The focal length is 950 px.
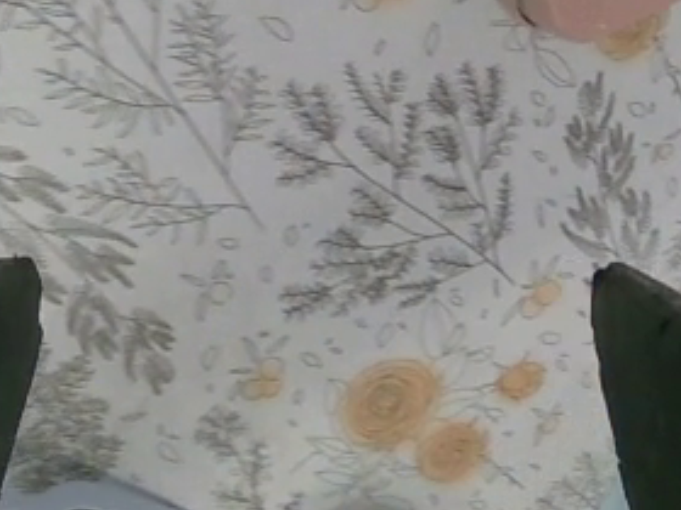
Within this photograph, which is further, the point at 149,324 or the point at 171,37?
the point at 149,324

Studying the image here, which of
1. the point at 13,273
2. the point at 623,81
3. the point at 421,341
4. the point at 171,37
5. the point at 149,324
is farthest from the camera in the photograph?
the point at 421,341

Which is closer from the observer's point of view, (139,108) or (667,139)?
(139,108)

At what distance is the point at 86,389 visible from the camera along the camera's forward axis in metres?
0.307

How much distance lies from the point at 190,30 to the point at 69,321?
98mm

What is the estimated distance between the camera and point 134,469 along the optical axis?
32.8cm

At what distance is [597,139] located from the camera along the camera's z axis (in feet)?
1.091

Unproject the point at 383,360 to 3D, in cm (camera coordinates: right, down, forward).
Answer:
(1.5, 3.7, 34.4)

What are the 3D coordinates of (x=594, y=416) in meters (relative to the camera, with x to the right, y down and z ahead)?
(0.104, 0.065, 0.398)

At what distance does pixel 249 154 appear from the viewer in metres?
0.288

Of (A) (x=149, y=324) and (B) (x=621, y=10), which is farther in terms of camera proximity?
(A) (x=149, y=324)

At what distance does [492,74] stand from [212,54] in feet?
0.307

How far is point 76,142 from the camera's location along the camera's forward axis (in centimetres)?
26.7

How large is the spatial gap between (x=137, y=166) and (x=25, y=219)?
35 mm

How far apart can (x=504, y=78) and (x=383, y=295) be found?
8.4cm

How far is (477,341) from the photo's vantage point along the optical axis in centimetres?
35.6

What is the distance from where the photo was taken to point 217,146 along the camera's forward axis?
284mm

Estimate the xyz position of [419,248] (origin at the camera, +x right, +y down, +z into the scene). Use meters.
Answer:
(0.027, -0.003, 0.327)

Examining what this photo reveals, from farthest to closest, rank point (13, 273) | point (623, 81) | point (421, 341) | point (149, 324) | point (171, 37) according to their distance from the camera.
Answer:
point (421, 341), point (623, 81), point (149, 324), point (171, 37), point (13, 273)

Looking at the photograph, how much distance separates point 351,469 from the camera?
363mm

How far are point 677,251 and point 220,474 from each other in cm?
19.2

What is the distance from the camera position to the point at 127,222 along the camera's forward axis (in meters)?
0.284

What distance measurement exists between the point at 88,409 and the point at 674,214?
0.224 m
